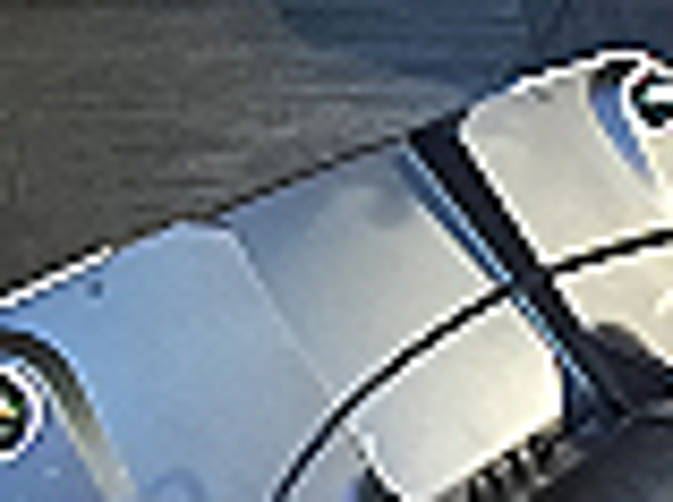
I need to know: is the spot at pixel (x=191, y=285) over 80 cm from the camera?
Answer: no
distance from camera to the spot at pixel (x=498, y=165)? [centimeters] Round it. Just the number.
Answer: 57
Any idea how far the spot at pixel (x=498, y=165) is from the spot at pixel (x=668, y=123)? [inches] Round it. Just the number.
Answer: 7
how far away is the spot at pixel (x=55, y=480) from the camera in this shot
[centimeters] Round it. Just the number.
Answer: 39
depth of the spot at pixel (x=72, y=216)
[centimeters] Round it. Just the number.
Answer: 70
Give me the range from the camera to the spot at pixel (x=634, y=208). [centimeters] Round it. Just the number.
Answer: 60
